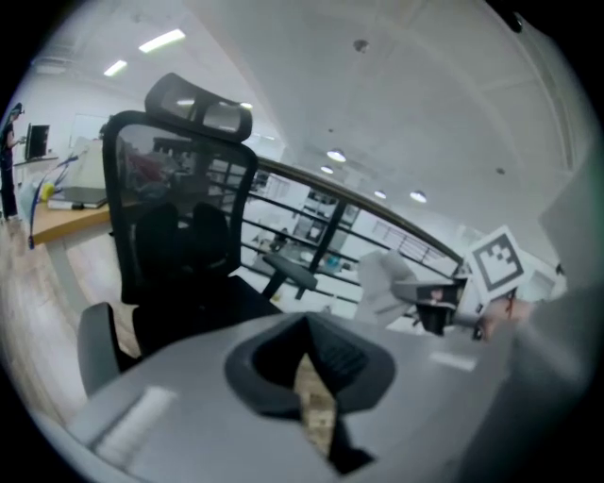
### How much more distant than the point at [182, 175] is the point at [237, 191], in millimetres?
180 millimeters

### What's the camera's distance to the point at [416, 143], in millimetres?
2394 millimeters

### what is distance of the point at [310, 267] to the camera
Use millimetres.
997 millimeters

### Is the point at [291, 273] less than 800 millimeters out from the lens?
yes

